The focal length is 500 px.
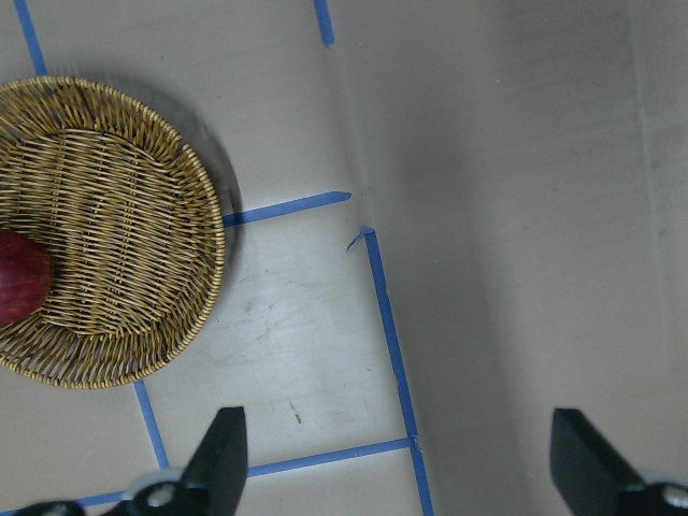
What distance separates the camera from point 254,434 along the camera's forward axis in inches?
18.61

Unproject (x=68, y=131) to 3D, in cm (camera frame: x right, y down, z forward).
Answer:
(-23.4, -10.4, 41.0)

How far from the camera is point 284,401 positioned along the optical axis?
0.466 meters

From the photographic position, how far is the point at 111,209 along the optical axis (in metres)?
0.424

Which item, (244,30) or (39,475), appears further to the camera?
(39,475)

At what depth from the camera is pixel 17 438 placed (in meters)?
0.478

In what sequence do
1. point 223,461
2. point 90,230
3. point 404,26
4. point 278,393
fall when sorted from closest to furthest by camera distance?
point 223,461 < point 404,26 < point 90,230 < point 278,393

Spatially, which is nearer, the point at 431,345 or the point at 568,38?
the point at 568,38

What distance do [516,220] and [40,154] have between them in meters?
0.403

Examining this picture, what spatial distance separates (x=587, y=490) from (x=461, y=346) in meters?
0.341

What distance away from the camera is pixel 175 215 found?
0.424 meters

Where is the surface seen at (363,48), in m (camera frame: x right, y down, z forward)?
(0.008, -0.167, 0.400)

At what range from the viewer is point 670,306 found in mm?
444

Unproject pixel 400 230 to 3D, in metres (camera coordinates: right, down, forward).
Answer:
(0.040, -0.024, 0.432)

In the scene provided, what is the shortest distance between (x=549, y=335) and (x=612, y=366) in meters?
0.067

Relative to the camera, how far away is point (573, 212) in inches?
16.80

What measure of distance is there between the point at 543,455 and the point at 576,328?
12.9 cm

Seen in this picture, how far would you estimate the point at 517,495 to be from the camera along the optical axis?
486mm

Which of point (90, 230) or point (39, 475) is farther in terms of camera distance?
point (39, 475)

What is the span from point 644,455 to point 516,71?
0.378 meters

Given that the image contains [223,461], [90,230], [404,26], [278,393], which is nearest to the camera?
[223,461]

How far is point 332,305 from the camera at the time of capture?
44.7cm

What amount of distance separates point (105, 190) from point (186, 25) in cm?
15.1
